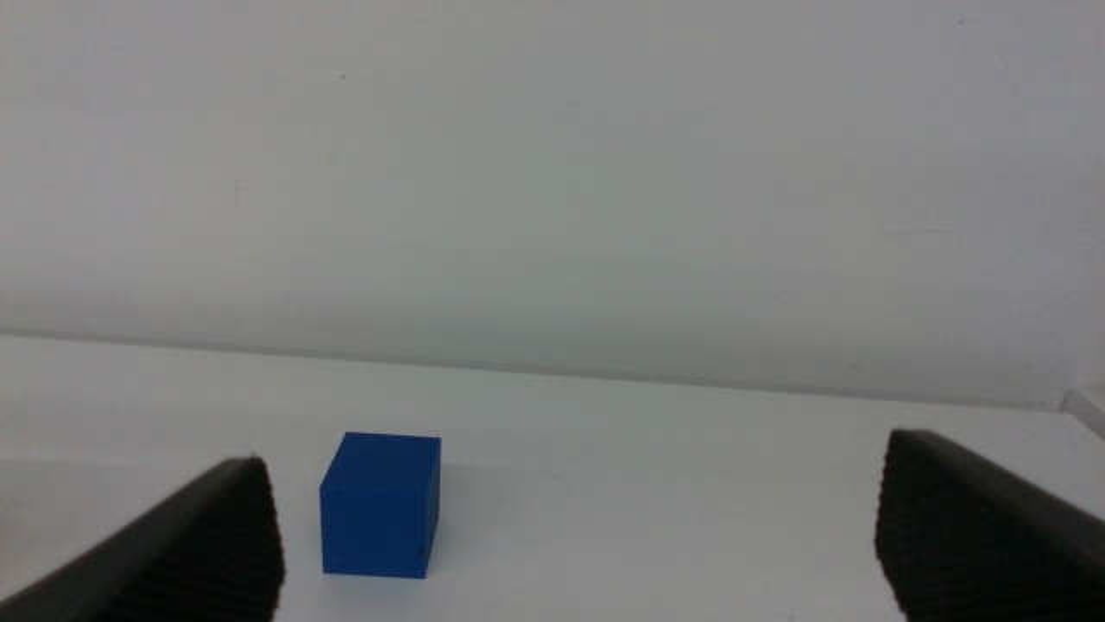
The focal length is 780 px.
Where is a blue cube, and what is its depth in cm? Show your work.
Pixel: (382, 505)
Edge pixels: (375, 576), (383, 435)
Size in pixels = √((383 − 375)² + (576 − 435)²) = 141 px
Real size ≈ 7.0 cm
Distance = focal length × real size / size in pixels = 780 × 7.0 / 141 = 38.7 cm
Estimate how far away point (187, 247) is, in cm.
62.7
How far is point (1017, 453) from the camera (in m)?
0.558
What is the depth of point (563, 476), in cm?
48.3
